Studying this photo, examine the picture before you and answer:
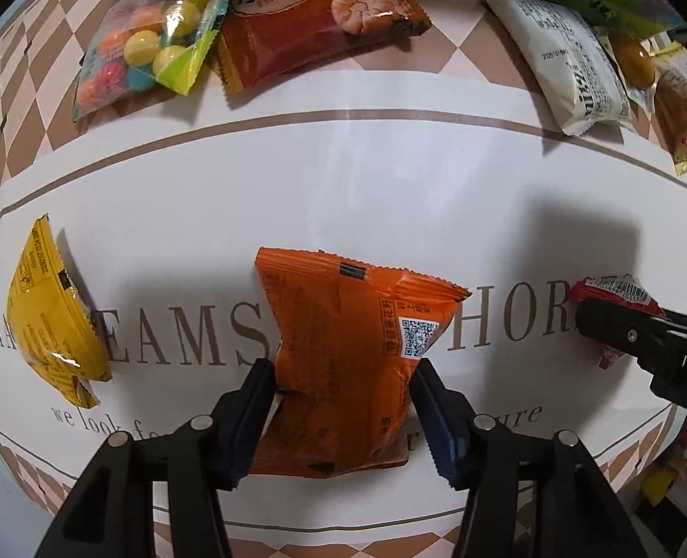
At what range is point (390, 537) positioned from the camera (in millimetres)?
146

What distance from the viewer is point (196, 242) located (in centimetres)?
11.0

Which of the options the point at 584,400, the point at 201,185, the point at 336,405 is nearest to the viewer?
the point at 336,405

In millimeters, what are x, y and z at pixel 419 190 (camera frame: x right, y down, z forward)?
(29, -34, 110)

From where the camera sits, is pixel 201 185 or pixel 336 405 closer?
pixel 336 405

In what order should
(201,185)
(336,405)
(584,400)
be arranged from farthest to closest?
(584,400), (201,185), (336,405)

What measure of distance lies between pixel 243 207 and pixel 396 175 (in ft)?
0.196

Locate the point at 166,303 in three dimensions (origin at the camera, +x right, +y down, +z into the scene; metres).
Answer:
(-0.077, 0.010, 0.113)

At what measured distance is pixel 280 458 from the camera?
88mm

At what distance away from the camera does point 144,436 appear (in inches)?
4.92

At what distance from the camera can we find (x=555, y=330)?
12.3 centimetres

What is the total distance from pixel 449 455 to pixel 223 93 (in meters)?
0.150

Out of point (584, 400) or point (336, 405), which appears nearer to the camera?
point (336, 405)

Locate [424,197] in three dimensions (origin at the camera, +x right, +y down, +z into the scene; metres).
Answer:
(0.031, -0.032, 0.110)

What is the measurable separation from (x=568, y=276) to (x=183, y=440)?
17.0 centimetres

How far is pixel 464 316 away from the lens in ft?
0.390

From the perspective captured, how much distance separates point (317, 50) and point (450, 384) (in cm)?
15.3

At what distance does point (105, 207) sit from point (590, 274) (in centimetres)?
24.4

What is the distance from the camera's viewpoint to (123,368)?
11.8cm

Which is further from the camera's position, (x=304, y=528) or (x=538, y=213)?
(x=304, y=528)

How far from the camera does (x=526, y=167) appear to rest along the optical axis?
109 millimetres

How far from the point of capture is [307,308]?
0.092 meters
